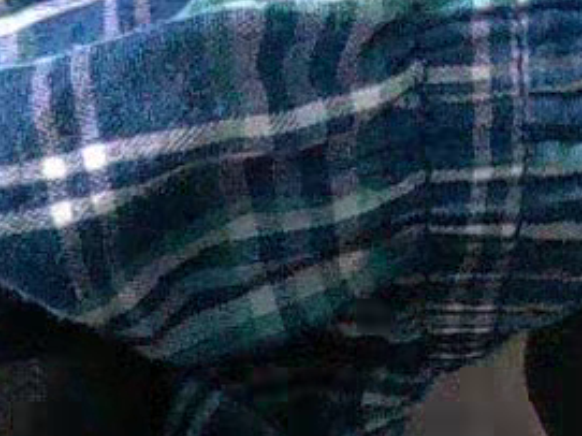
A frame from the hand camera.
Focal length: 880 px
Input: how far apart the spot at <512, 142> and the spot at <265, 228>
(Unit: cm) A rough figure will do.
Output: Roughly 2 cm in a straight line.
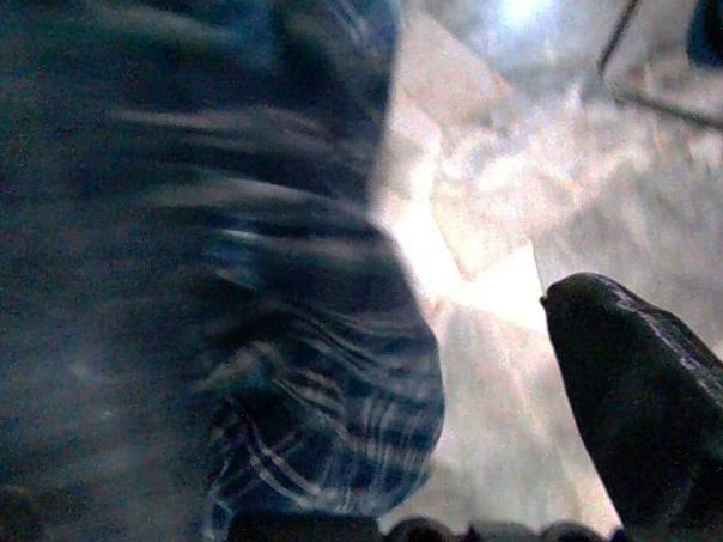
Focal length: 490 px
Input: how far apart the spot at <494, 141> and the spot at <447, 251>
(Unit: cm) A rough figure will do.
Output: Roughly 27 cm in a straight line.
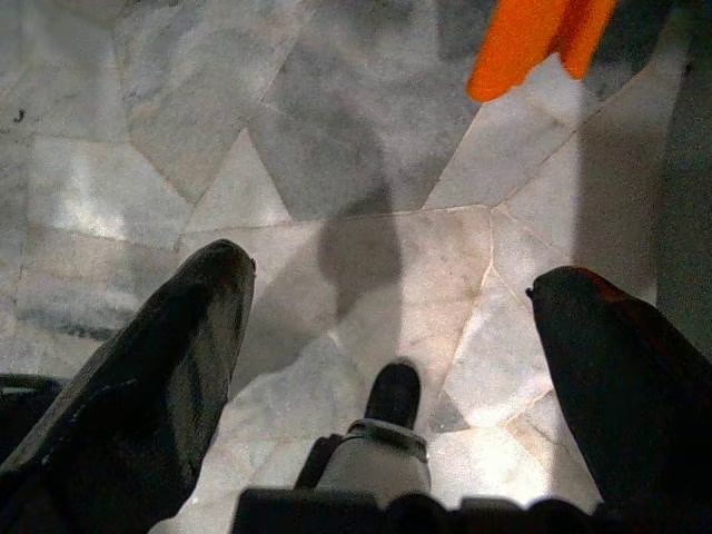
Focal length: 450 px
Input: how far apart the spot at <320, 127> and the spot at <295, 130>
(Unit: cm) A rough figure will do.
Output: Roughly 4 cm in a straight line.
